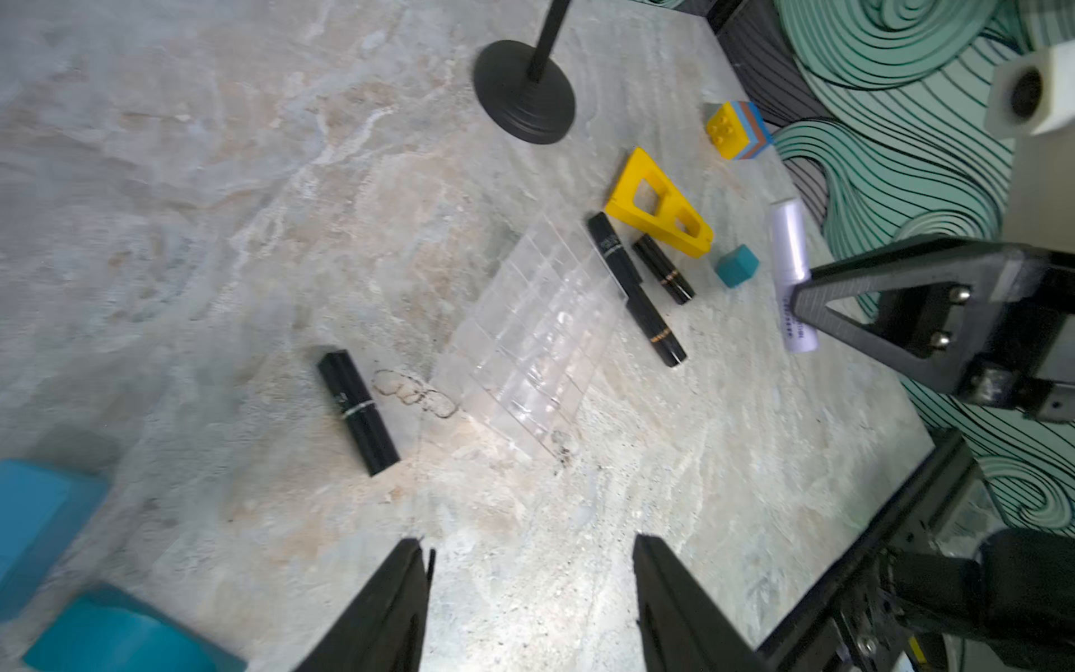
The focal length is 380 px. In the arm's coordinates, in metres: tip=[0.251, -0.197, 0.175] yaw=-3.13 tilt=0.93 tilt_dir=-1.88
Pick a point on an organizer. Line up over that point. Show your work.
Organizer: at (535, 344)
Spot straight below the gripper: (429, 528)
Offset right in the image ≈ 0.072 m
Offset up in the image ≈ 0.127 m
Image right, in the arm's axes = (cos(yaw), sin(yaw)) = (cos(-3.13), sin(-3.13)) = (-1.000, -0.012)
Image up, in the arm's axes = (-sin(yaw), cos(yaw)) = (0.012, -1.000)
Move = offset right × image right + offset up × image up = 0.072 × (-1.000, -0.012) + 0.127 × (0.012, -1.000) = (-0.070, -0.128) m
Target = tip + move = (0.251, -0.197) + (-0.070, -0.128) = (0.181, -0.325) m
Distance to move = √((-0.070)² + (-0.128)²) = 0.146 m
Lined up already (within 0.02 m)? 0.146 ≥ 0.02, so no
